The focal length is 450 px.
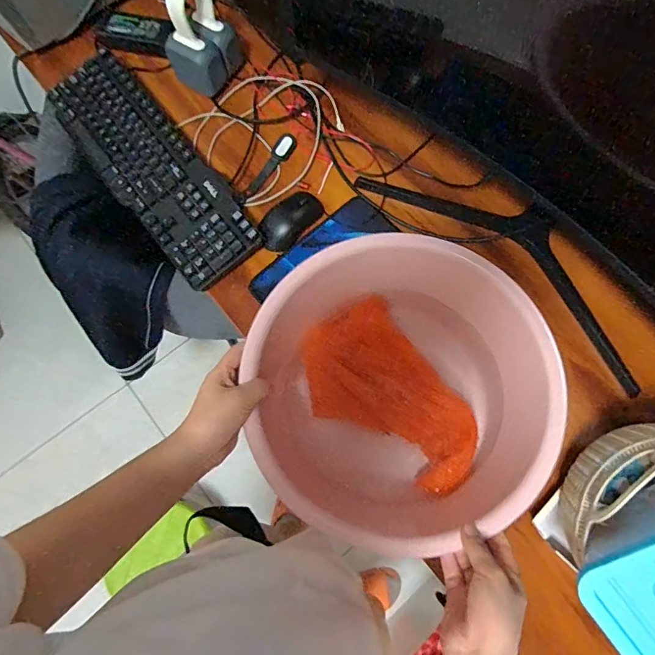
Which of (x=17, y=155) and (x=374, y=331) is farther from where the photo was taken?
(x=17, y=155)

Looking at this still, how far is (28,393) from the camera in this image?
1.814 m

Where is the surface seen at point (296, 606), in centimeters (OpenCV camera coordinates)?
(-2.4, 23.2, 37.6)

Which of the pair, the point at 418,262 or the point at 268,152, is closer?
the point at 418,262

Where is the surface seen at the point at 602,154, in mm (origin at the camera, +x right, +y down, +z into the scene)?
(409, -257, 644)

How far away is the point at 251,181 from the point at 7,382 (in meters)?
1.514

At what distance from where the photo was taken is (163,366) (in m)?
1.570

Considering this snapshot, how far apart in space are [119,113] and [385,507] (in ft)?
2.403

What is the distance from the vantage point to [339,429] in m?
0.572

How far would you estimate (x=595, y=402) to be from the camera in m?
0.622

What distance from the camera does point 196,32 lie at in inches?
28.11

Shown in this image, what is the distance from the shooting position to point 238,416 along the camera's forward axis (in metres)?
0.451

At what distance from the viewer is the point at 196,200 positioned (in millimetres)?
699

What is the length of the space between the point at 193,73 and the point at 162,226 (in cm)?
27.0

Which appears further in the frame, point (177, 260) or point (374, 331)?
point (177, 260)

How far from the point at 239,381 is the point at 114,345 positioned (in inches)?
20.04

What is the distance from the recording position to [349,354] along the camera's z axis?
570 millimetres

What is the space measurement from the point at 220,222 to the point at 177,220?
7.1 cm

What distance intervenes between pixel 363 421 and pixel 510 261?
0.349 meters

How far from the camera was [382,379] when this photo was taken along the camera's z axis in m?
0.572

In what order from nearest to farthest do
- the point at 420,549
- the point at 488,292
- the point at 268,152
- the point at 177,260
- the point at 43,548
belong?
the point at 43,548 → the point at 420,549 → the point at 488,292 → the point at 177,260 → the point at 268,152

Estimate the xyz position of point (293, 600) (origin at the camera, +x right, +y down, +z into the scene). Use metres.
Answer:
(-0.028, 0.230, 0.381)

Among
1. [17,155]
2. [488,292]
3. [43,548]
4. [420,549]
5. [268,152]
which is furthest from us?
[17,155]
